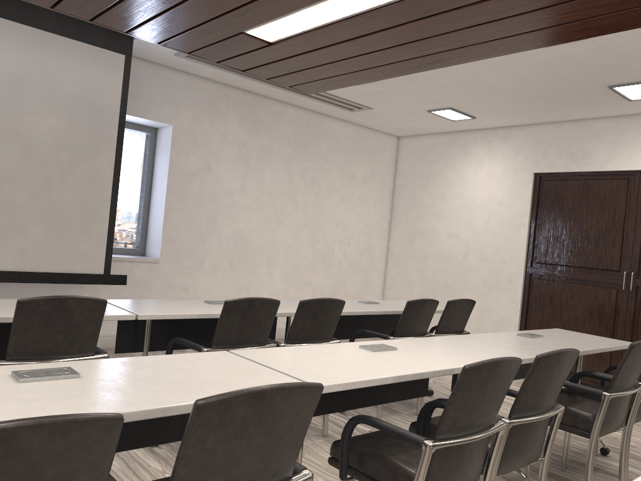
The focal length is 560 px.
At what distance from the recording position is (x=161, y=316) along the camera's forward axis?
313 centimetres

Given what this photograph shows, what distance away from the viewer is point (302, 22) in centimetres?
308

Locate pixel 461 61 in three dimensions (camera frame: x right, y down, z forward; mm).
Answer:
(863, -1099, 3411)

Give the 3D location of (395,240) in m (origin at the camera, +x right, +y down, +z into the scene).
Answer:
(1.10, 0.00, 8.15)

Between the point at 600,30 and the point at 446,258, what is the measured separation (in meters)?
4.88

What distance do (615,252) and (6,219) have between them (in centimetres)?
582

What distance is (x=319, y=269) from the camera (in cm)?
738

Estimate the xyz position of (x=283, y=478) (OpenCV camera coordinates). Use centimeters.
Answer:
(-10, 63, 147)

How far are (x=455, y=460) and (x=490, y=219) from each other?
17.7 feet

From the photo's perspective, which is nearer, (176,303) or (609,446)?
(176,303)

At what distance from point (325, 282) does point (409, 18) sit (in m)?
4.93

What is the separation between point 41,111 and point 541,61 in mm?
4080

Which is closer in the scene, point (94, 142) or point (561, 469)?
point (561, 469)

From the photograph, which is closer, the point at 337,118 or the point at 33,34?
the point at 33,34

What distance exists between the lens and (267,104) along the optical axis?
21.8ft

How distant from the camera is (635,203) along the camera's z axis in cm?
580

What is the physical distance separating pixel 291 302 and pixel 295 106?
340cm

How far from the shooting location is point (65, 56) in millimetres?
4533

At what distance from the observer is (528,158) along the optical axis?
6.69 m

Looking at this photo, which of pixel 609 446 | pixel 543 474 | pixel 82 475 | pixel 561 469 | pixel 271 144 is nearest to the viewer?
pixel 82 475

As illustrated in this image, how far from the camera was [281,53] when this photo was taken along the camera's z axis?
3601mm

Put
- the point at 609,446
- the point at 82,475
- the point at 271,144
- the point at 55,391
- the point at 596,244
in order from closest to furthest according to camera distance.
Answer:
1. the point at 82,475
2. the point at 55,391
3. the point at 609,446
4. the point at 596,244
5. the point at 271,144

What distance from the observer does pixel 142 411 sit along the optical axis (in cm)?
150
